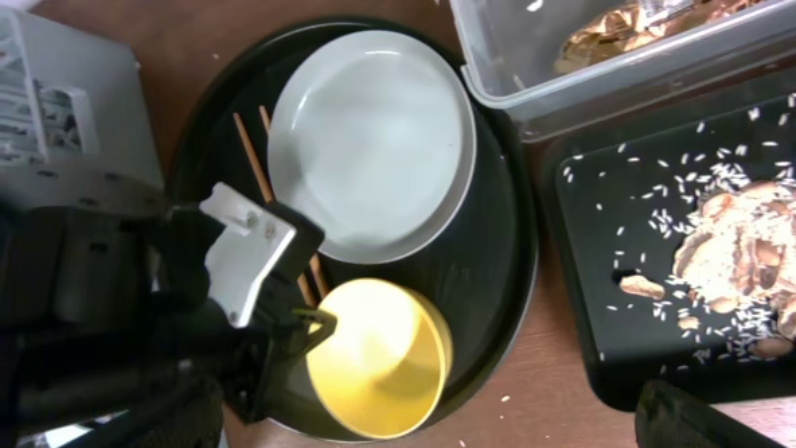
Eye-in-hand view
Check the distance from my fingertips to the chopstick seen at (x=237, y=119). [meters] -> Approximately 0.397 m
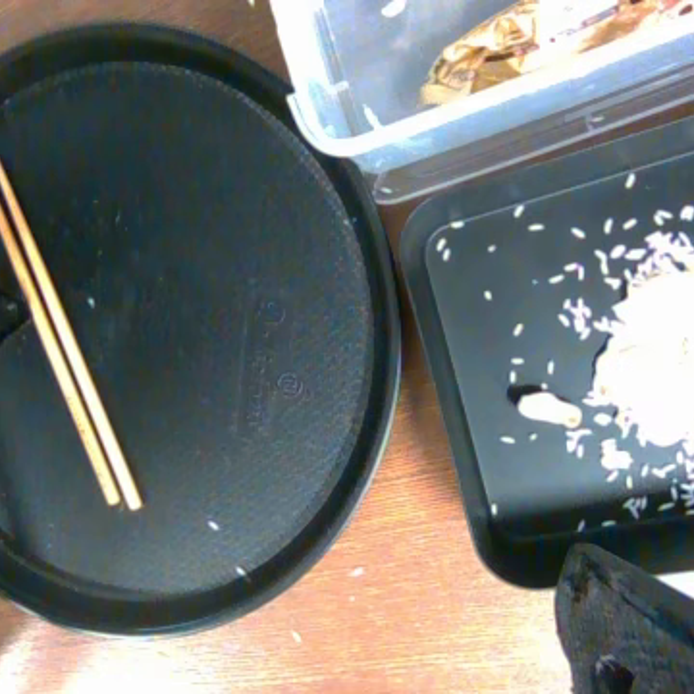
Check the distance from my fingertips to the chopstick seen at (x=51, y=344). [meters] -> Approximately 0.333 m
